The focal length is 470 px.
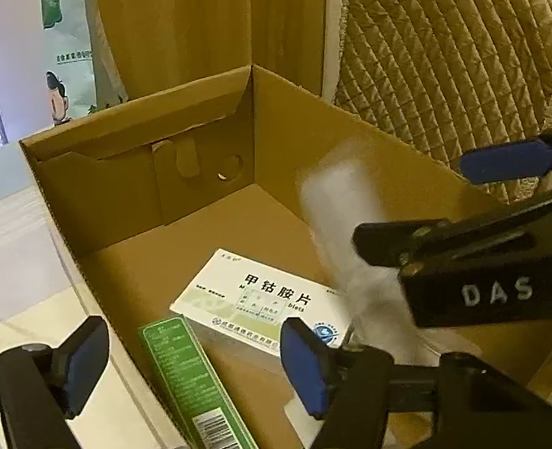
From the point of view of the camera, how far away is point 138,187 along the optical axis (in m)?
0.381

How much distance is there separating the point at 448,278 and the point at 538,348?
17.0cm

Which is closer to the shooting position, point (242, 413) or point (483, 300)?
point (483, 300)

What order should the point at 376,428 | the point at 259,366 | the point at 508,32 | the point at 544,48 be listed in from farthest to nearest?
the point at 508,32 > the point at 544,48 > the point at 259,366 > the point at 376,428

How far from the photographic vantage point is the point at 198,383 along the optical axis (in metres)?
0.243

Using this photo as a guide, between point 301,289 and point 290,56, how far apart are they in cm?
62.4

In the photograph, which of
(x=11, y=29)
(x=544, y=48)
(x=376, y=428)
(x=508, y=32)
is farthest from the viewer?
(x=11, y=29)

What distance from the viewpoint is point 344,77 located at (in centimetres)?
80.1

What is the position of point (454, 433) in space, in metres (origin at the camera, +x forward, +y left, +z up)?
(0.067, -0.030, -0.033)

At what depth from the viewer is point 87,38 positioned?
35.8 centimetres

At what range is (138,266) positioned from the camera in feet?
1.259

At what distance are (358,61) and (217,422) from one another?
0.686 m

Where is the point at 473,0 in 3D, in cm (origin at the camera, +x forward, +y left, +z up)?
(59.1, -29.9, 31.5)

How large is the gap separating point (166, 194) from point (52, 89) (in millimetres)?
173

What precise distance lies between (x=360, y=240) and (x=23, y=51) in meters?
0.841

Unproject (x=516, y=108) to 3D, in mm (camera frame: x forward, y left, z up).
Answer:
(600, -348, 159)

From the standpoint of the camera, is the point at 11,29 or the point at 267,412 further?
the point at 11,29

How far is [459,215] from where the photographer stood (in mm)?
279

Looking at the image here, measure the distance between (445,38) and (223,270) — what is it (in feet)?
1.722

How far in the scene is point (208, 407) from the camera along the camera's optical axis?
0.232 meters

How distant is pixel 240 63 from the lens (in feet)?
2.514

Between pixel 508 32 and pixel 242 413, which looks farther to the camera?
pixel 508 32

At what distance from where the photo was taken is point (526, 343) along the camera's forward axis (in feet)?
0.825
